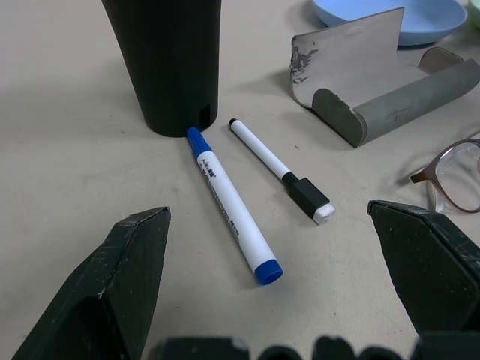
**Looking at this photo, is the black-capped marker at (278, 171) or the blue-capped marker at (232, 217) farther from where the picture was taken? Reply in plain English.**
The black-capped marker, it's more distant.

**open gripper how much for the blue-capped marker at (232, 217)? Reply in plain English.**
roughly 1.2 centimetres

